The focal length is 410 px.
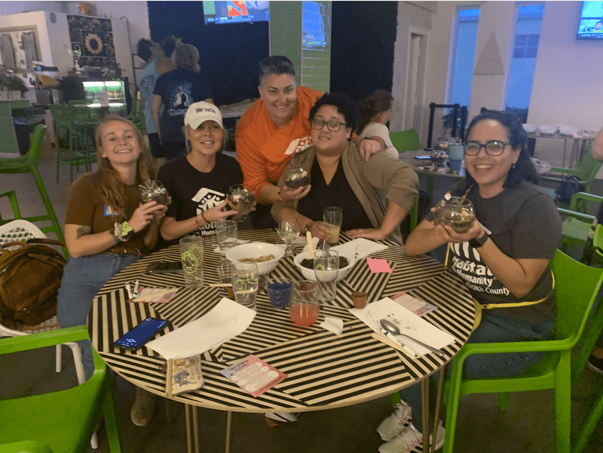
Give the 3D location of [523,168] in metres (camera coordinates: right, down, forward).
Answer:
(0.87, -0.23, 1.60)

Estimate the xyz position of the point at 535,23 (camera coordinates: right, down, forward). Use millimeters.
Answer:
(5485, -4738, 9602)

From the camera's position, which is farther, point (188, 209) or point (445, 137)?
point (445, 137)

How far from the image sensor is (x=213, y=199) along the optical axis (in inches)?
89.7

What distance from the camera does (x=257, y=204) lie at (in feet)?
9.12

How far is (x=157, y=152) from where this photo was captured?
466cm

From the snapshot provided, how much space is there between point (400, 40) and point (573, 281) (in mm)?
6230

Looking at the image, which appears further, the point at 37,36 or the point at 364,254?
the point at 37,36

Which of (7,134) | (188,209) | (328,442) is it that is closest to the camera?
(328,442)

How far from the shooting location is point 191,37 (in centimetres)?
848

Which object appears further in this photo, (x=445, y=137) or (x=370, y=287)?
(x=445, y=137)

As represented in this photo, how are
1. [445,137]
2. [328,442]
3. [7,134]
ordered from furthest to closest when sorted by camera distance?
[445,137] → [7,134] → [328,442]

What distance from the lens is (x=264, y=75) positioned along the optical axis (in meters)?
2.55

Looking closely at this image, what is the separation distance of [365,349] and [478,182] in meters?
0.89

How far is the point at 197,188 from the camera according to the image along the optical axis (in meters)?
2.27

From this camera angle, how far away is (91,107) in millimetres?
6516

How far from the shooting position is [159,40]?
9281mm

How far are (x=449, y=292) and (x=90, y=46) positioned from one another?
436 inches

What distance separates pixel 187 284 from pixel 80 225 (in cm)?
72

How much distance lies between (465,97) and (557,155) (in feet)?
10.3

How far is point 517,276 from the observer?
4.89 feet

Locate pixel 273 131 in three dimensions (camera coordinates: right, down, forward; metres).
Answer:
(-0.18, -0.62, 2.66)

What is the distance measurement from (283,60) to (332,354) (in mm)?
1948
